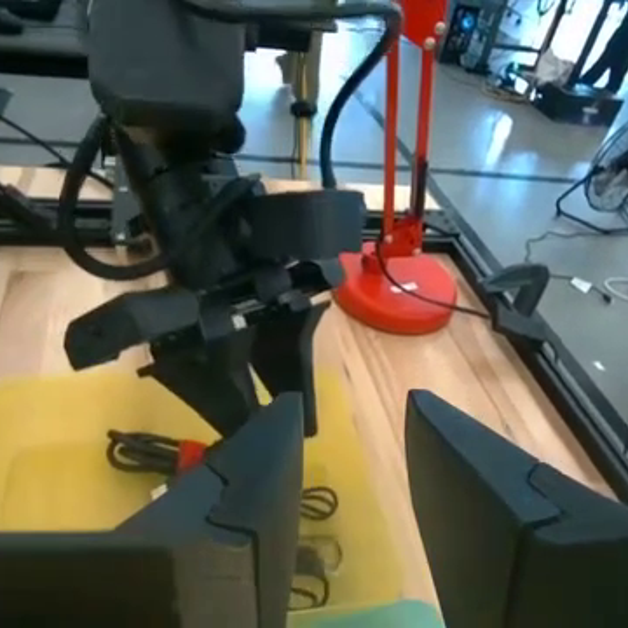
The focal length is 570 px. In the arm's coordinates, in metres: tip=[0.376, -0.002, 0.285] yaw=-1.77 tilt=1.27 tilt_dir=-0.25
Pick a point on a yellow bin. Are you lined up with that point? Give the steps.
Yellow bin: pixel (32, 463)
Going straight down, the gripper lands: below the image
Error right in the image ≈ -0.170 m
Error up in the image ≈ 0.188 m
Image right, in the arm's axes = (cos(yaw), sin(yaw)) = (cos(-1.77), sin(-1.77)) = (-0.198, -0.980)
Image up, in the arm's axes = (-sin(yaw), cos(yaw)) = (0.980, -0.198)
Move = error right · image right + error up · image up = -0.170 · (-0.198, -0.980) + 0.188 · (0.980, -0.198) = (0.218, 0.129) m
New position = tip + move = (0.376, -0.002) + (0.218, 0.129) = (0.594, 0.127) m
Distance to move = √(0.218² + 0.129²) = 0.253 m
Lined up (within 0.02 m)? 0.253 ≥ 0.02, so no
